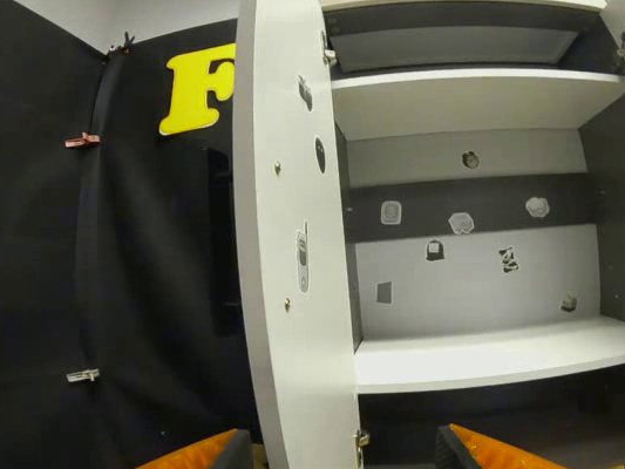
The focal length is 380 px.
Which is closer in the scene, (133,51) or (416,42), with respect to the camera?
(416,42)

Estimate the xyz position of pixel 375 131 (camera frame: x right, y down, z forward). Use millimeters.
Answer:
(116, -221, 676)

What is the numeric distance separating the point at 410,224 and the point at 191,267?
1.848 feet

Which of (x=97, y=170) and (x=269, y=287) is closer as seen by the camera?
(x=269, y=287)

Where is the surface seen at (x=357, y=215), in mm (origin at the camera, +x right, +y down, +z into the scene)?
(84, -42, 707)

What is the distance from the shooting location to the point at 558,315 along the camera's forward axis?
0.592 meters

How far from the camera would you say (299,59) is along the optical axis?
31.6 centimetres

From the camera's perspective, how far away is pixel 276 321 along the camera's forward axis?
0.208 meters

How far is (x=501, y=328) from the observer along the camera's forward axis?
622 mm

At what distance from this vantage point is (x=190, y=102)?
0.980 metres

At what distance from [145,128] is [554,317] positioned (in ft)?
3.780

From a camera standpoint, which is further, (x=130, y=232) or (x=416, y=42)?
(x=130, y=232)

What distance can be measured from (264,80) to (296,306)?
171 millimetres

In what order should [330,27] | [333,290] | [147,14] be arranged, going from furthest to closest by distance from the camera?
1. [147,14]
2. [330,27]
3. [333,290]

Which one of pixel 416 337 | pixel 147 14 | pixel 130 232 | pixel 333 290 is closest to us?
pixel 333 290

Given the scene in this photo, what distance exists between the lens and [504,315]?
62.2cm

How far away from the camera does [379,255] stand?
691mm

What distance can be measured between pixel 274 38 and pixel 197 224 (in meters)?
0.750

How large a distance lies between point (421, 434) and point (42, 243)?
98.9 centimetres

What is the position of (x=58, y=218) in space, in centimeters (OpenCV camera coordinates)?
(-68.7, -6.0, 84.4)

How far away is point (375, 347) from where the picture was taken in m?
0.604

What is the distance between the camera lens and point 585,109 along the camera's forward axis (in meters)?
0.497

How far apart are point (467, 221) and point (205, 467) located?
0.647 m
